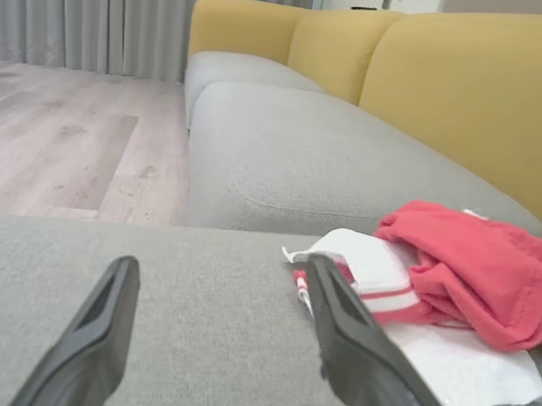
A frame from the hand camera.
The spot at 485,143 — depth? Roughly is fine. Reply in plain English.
In this image, the depth of the spot at 485,143 is roughly 99 cm.

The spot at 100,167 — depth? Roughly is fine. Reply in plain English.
In this image, the depth of the spot at 100,167 is roughly 150 cm.

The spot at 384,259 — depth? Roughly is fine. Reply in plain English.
In this image, the depth of the spot at 384,259 is roughly 33 cm.

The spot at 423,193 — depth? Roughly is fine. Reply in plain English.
In this image, the depth of the spot at 423,193 is roughly 72 cm.

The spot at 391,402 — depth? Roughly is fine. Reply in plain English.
In this image, the depth of the spot at 391,402 is roughly 7 cm.

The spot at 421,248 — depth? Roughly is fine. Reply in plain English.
In this image, the depth of the spot at 421,248 is roughly 34 cm.

